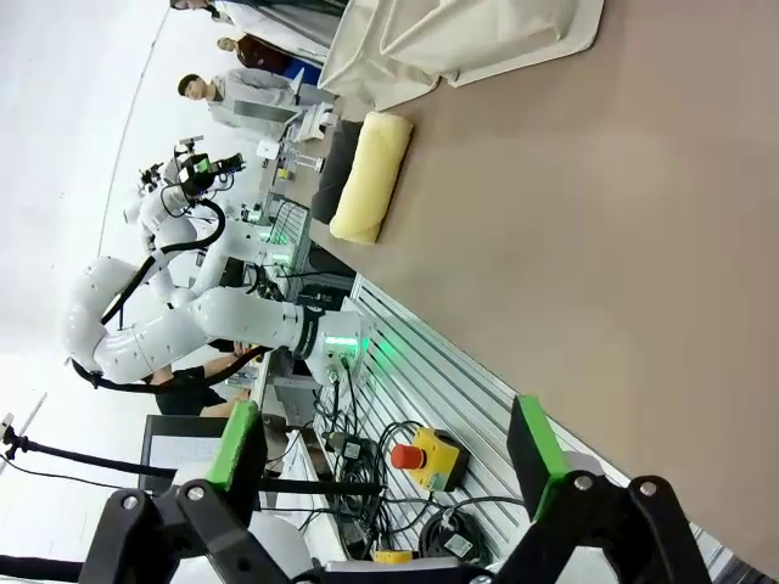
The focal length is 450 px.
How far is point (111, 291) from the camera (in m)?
0.903
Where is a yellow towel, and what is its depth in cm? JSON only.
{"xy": [385, 134], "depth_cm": 64.3}
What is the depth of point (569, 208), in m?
0.351
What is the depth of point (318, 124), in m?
2.096
